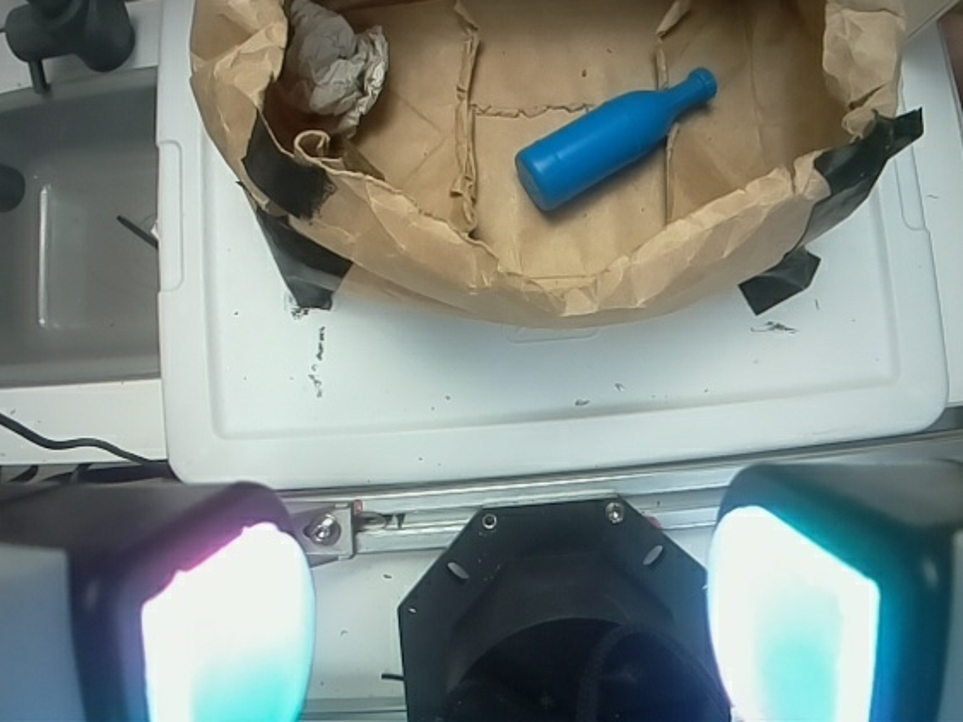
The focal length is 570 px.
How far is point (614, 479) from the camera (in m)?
0.28
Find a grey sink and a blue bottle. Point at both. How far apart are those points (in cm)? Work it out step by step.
Grey sink: pixel (62, 235), depth ≈ 31.1 cm
Blue bottle: pixel (613, 142), depth ≈ 27.4 cm
Gap across the image ≈ 30.9 cm
Depth gap = 31.1 − 27.4 = 3.7 cm
Distance = √(gap across the image² + depth gap²) = √(30.9² + 3.7²) = 31.1 cm
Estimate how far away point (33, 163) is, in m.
0.31
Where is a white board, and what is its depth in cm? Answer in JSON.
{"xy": [529, 380], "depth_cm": 29.0}
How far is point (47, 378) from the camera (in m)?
0.30
